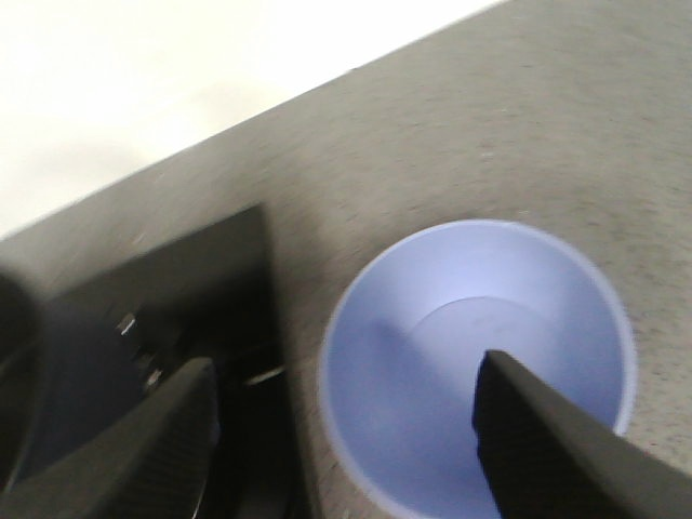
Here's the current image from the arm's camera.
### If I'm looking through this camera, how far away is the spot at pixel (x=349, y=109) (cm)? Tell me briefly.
The camera is 46.4 cm from the spot at pixel (x=349, y=109).

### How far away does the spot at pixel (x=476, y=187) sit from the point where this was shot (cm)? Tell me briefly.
That's 38.1 cm.

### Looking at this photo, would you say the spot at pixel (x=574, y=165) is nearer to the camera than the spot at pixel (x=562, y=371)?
No

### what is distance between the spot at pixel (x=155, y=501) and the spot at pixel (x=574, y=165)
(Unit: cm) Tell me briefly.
It comes to 34.8 cm.

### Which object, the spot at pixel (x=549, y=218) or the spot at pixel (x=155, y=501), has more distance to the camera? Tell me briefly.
Farther: the spot at pixel (x=549, y=218)

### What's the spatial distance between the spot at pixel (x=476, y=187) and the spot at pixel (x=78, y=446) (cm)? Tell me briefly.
It's about 29.1 cm.

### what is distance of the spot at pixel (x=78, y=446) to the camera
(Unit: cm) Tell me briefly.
26.5 cm.

